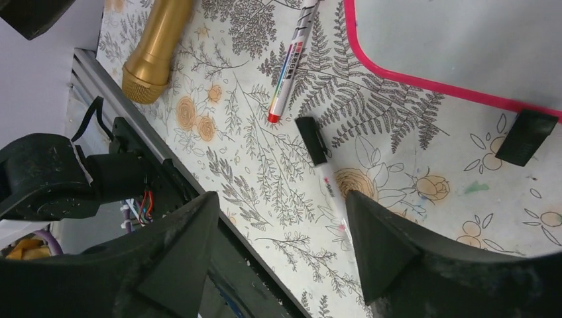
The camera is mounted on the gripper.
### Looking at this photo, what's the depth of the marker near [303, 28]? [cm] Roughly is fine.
Around 22 centimetres.

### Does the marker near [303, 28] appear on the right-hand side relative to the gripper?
Yes.

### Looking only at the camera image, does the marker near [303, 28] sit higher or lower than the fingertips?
Higher.

